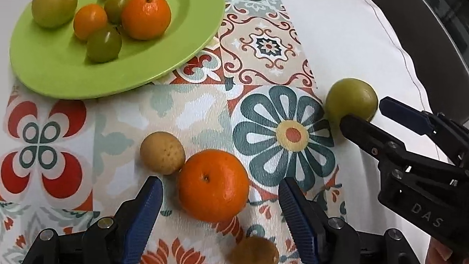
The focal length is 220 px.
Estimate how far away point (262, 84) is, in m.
0.180
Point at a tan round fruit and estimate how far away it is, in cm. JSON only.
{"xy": [162, 152], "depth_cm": 12.0}
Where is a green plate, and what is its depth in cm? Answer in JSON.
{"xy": [57, 74], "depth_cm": 12.8}
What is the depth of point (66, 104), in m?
0.137
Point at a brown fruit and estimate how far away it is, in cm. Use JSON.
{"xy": [255, 255], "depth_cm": 10.6}
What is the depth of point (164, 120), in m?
0.150
